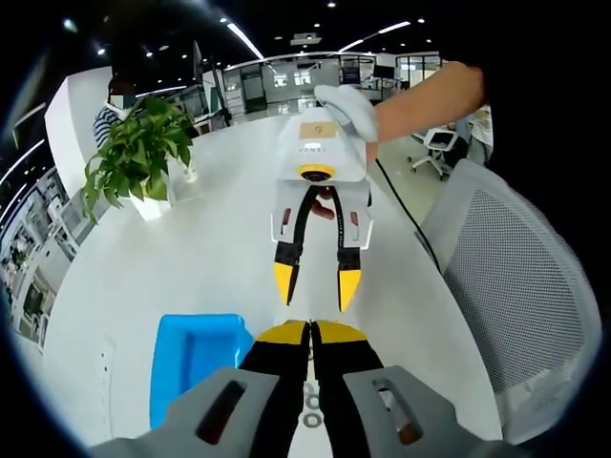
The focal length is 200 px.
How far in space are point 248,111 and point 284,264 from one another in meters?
6.101

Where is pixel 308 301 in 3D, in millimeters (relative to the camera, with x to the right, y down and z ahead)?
(0, 96, 257)

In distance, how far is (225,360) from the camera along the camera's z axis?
0.195 m

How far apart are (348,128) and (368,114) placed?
1.9 centimetres

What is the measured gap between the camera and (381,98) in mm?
4172

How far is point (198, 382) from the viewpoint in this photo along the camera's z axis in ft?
0.551

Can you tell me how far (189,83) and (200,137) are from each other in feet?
14.171

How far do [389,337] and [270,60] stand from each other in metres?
6.152

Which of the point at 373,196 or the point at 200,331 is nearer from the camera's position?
the point at 200,331

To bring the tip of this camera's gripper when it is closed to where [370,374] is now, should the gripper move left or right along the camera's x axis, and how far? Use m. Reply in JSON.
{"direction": "right", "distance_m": 0.018}

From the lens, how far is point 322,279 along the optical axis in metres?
0.282

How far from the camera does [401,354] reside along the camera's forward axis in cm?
18.3

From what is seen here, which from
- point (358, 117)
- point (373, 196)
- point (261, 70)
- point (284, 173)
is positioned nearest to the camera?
point (358, 117)

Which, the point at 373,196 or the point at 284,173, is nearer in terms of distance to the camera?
the point at 284,173

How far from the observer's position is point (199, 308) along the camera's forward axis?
0.840 ft

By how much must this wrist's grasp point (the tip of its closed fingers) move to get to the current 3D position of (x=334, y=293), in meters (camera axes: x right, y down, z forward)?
(0.031, 0.028, 0.147)

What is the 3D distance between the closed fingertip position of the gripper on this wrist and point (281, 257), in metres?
0.094

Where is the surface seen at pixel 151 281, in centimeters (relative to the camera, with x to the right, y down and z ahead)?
(-31.2, 10.2, 29.9)

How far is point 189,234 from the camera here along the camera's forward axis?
0.395 metres

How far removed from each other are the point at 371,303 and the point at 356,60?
20.330ft

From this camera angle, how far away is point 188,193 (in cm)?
55.2

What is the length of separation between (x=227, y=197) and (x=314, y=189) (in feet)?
1.211

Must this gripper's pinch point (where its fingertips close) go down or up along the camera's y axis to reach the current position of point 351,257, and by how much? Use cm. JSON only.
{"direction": "up", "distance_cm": 3.2}

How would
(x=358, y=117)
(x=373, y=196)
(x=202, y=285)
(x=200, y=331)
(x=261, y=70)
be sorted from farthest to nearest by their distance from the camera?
(x=261, y=70), (x=373, y=196), (x=202, y=285), (x=200, y=331), (x=358, y=117)

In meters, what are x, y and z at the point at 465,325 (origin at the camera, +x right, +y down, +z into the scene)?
(0.211, 0.130, 0.186)

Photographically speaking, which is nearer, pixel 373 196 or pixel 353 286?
pixel 353 286

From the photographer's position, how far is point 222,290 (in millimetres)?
280
